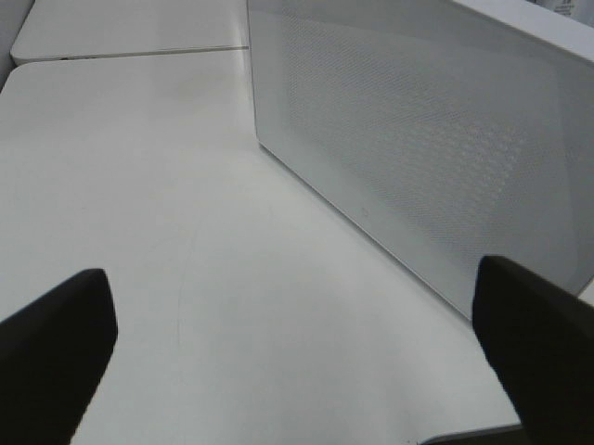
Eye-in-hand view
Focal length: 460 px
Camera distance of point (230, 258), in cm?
45.2 cm

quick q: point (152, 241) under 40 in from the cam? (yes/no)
Yes

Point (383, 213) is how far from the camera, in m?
0.421 m

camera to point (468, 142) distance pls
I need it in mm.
304 mm

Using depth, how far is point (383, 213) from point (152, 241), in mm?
232 mm

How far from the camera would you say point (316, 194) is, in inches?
20.0 in

